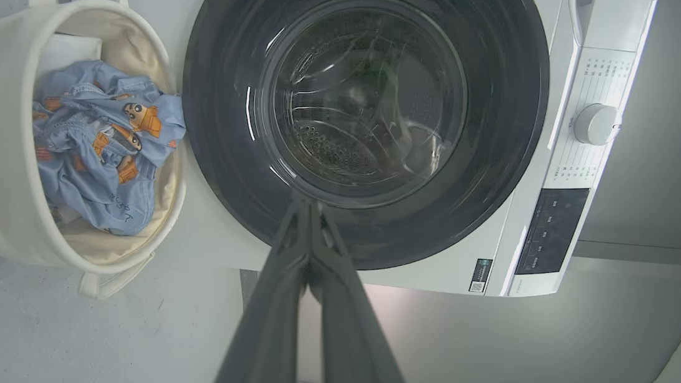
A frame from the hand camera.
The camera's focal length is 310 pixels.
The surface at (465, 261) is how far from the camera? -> About 546 millimetres
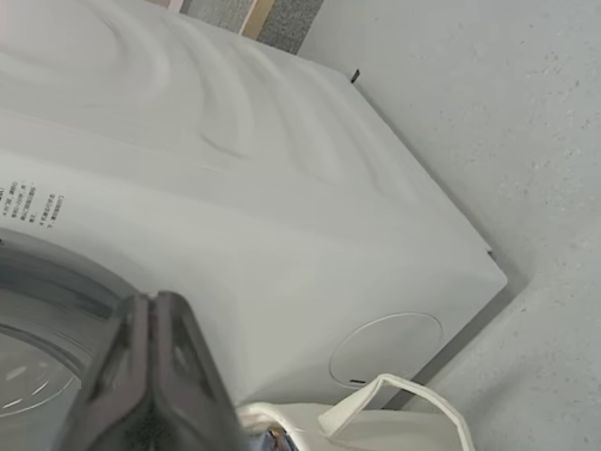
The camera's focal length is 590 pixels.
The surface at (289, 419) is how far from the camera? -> About 505 millimetres
